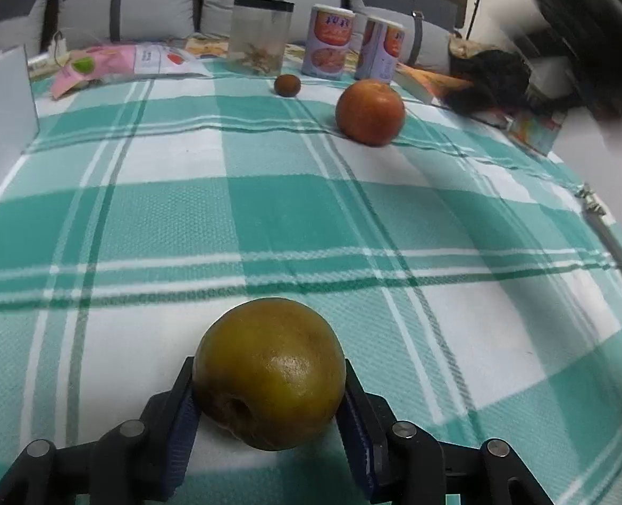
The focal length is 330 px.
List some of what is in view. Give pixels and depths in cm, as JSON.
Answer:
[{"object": "brown-green pear", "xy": [270, 371], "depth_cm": 8.4}, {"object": "checked cloth", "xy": [270, 217], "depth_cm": 19.2}, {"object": "cans", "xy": [327, 49], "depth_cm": 41.8}]

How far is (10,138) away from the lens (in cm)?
18.0

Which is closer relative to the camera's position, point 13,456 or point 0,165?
point 13,456

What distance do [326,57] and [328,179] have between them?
12.03 inches

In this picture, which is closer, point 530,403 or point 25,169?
point 530,403

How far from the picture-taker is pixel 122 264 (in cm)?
14.6

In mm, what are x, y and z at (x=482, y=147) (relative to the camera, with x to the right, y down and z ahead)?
(247, -152, 404)

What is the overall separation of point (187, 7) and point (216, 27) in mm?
143

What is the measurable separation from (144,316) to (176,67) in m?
0.37

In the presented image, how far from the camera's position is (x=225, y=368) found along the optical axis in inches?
3.36

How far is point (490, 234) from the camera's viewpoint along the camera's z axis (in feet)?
0.79

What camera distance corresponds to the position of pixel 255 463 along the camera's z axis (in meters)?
0.10

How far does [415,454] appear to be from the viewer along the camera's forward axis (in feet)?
0.21

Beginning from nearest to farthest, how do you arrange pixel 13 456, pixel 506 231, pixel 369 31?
pixel 13 456 → pixel 506 231 → pixel 369 31

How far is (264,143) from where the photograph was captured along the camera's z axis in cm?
25.8

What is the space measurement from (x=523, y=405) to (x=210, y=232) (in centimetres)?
19.9

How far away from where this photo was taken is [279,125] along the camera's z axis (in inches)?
11.40

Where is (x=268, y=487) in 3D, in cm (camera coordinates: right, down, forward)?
(-1.2, 8.2, 9.3)
